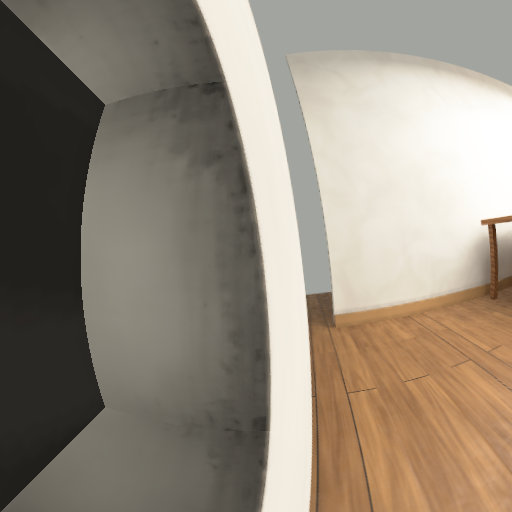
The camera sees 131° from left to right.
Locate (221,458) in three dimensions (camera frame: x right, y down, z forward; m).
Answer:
(-0.024, 0.144, 0.111)

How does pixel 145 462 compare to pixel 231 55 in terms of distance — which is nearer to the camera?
pixel 231 55

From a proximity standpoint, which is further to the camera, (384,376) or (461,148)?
(461,148)

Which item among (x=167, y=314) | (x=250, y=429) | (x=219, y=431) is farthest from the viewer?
(x=250, y=429)

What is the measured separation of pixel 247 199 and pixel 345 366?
1.11 metres

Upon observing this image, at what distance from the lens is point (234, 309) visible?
194 mm

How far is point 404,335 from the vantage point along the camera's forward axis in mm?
1196

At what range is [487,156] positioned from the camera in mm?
1254

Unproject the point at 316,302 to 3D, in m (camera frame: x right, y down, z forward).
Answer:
(0.719, 0.553, 2.552)

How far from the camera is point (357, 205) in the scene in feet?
5.27

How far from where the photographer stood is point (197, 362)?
4.56 inches

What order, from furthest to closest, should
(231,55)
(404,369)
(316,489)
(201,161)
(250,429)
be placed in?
(404,369) > (316,489) > (250,429) > (201,161) > (231,55)

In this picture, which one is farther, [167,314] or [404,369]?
[404,369]

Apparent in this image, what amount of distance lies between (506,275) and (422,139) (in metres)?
1.69

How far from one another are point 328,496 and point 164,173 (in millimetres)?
753

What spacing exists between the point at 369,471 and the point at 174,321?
29.17 inches

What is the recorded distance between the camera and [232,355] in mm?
172

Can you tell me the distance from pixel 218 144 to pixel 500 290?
9.000 ft

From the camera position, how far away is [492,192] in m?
1.27

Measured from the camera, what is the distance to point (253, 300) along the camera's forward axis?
0.27 metres

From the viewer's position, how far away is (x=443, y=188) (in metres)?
1.43

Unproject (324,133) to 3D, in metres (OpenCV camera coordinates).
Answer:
(0.578, -1.034, 1.631)

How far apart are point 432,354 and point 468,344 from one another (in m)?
0.27
